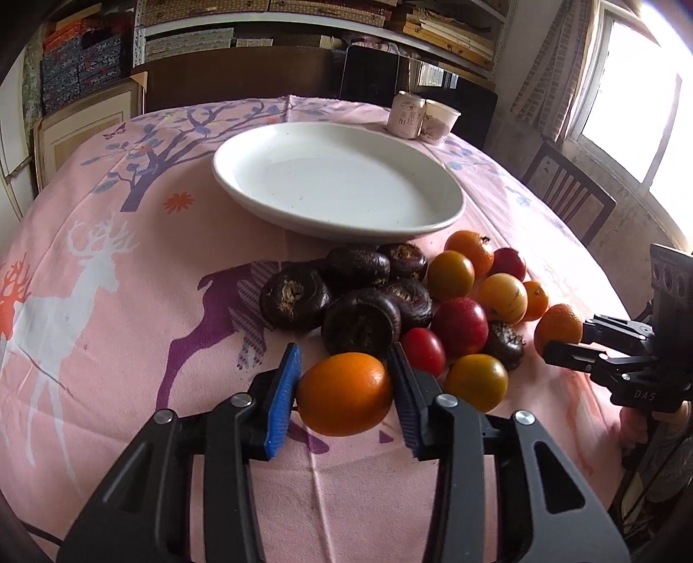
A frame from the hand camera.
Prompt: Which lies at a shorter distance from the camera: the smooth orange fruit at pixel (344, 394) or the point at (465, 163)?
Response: The smooth orange fruit at pixel (344, 394), I think.

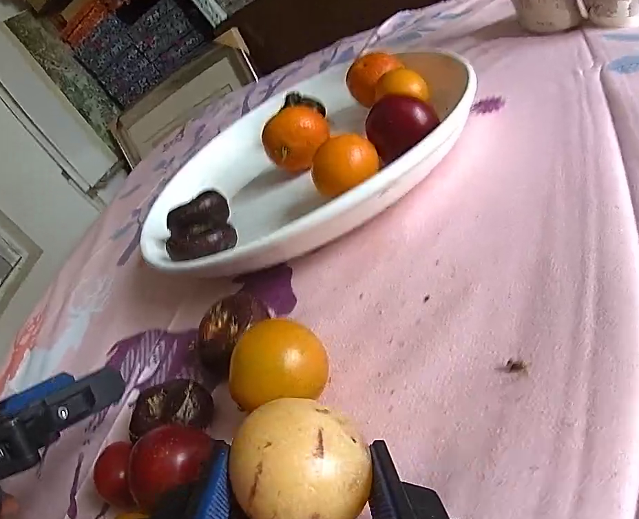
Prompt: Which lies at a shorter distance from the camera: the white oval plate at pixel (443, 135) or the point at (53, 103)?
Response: The white oval plate at pixel (443, 135), I think.

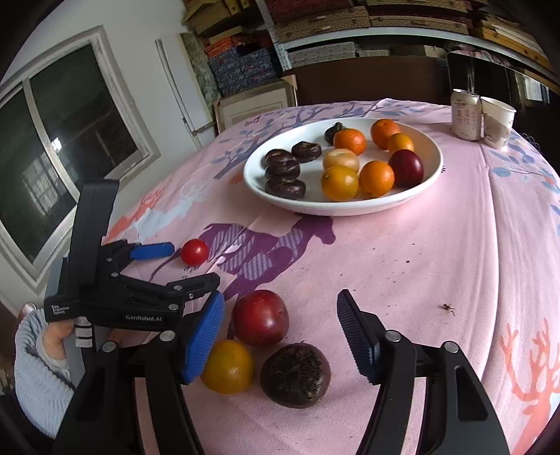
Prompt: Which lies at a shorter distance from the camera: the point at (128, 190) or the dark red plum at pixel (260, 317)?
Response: The dark red plum at pixel (260, 317), I think.

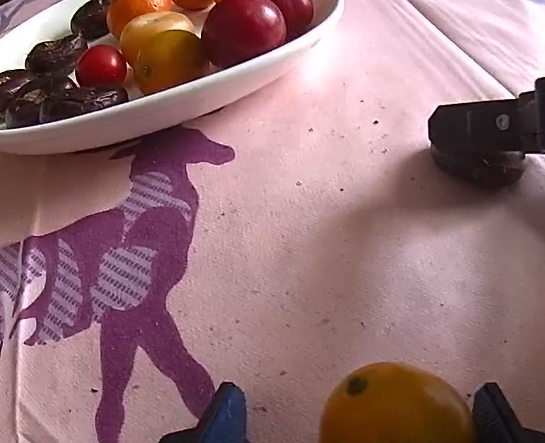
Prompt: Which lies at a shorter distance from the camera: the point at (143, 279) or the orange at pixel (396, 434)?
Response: The orange at pixel (396, 434), I think.

